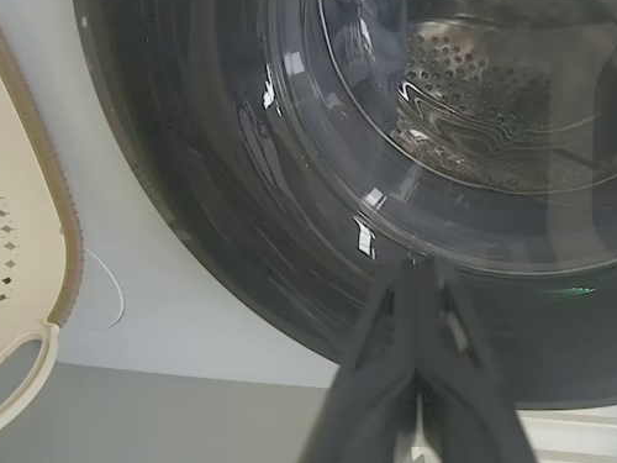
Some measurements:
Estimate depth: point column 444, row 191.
15.2 in

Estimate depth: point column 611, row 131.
12.8 in

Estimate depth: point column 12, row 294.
18.3 in

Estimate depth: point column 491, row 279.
14.6 in

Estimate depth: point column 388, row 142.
15.1 in

